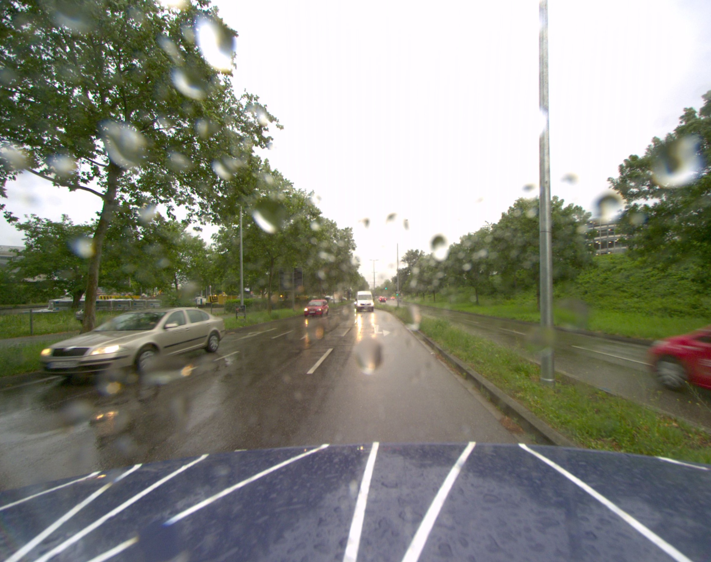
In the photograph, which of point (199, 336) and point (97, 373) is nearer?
point (97, 373)

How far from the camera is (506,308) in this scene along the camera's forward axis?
2799cm

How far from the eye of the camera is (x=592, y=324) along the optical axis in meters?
13.7

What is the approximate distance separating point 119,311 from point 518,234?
35.0 meters

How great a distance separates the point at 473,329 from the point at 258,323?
521 inches

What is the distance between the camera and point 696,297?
1531cm

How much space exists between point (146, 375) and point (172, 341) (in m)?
1.06

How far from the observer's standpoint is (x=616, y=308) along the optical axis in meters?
17.7

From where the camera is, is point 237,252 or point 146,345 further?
point 237,252

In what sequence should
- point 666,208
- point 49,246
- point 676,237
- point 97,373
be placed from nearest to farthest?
1. point 97,373
2. point 676,237
3. point 666,208
4. point 49,246

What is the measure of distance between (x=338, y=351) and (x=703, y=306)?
63.6ft

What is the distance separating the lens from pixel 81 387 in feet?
20.3

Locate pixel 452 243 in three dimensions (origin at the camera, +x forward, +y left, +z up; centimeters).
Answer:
(3998, -1396, 523)

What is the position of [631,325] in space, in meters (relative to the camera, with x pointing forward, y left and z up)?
(13.21, -13.96, -2.21)

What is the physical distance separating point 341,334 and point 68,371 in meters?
9.18

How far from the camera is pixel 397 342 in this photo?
10187 millimetres

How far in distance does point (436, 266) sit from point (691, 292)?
124 ft

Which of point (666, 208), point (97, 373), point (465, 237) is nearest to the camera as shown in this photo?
point (97, 373)

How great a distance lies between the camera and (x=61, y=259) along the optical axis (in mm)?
23987

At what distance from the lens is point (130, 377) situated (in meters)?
6.22

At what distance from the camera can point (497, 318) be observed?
2204cm

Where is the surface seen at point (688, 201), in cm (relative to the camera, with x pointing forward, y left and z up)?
(802, -1007, 241)
